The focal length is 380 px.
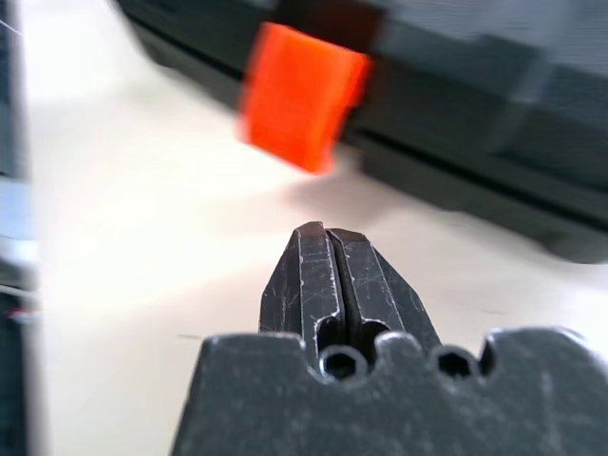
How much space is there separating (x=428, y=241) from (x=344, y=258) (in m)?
0.07

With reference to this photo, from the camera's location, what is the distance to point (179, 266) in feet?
0.45

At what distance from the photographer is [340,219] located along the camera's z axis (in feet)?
0.46

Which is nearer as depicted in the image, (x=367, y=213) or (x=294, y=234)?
(x=294, y=234)

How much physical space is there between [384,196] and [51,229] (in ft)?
0.43

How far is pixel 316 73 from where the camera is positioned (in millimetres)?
102

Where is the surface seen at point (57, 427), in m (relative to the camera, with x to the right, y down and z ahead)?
(-0.074, 0.063, 0.112)

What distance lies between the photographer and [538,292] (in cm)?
12.8

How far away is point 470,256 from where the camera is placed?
133 millimetres

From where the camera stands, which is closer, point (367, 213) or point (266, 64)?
point (266, 64)

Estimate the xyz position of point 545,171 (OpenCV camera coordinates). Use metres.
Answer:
(0.074, -0.015, 0.113)

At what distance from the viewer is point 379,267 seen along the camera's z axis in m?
0.07

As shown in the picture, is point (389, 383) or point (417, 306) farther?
point (417, 306)

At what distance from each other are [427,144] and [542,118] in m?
0.03

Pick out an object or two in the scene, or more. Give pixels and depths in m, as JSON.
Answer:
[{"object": "orange latch", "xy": [301, 94], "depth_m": 0.105}]

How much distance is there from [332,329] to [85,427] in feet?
0.32

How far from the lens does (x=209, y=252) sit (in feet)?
0.45

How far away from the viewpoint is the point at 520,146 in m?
0.11
